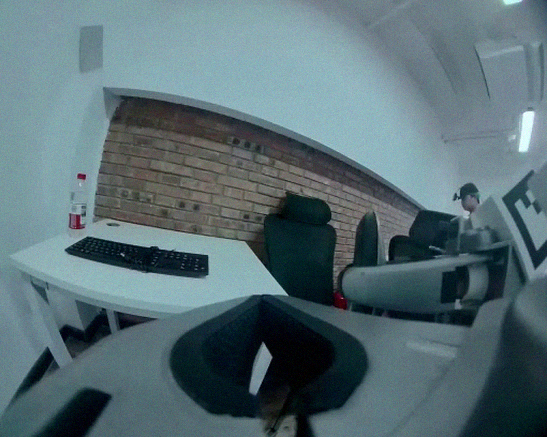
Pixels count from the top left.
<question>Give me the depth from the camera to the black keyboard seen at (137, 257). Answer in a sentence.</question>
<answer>The distance from the camera to the black keyboard seen at (137, 257) is 0.360m.</answer>
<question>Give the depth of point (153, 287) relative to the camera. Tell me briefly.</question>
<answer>From the lens, point (153, 287) is about 0.302m away.</answer>
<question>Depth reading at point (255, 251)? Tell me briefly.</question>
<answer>The depth of point (255, 251) is 0.981m.</answer>
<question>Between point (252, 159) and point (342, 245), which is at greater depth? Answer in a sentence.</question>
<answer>In terms of distance to the camera, between point (252, 159) and point (342, 245) the larger belongs to point (342, 245).</answer>
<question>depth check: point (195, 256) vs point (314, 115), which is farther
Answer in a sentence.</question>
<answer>Out of point (195, 256) and point (314, 115), the one further from the camera is point (314, 115).</answer>
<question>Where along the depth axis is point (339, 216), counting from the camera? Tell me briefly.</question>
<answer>From the viewpoint of this photo, point (339, 216) is 1.220m away.</answer>
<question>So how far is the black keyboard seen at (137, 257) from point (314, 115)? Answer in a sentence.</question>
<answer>The direct distance between the black keyboard seen at (137, 257) and point (314, 115) works out to 1.077m.</answer>
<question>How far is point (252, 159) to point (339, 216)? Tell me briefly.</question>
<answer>The 3D distance between point (252, 159) and point (339, 216) comes to 0.780m.</answer>
